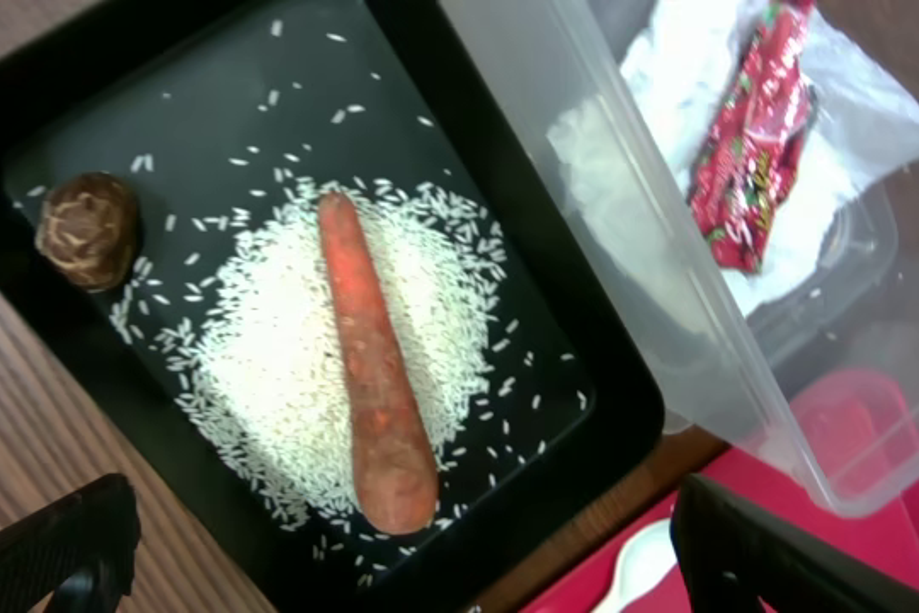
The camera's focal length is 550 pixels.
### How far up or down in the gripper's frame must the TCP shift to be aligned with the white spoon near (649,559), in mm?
The gripper should go 179 mm down.

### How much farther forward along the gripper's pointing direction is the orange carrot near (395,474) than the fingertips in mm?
That'd be 102 mm.

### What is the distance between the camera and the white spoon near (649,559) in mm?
Maybe 296 mm.

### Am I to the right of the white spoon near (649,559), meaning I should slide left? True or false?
False

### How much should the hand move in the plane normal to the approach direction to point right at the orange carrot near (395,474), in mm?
Move 5 mm left and 88 mm down.

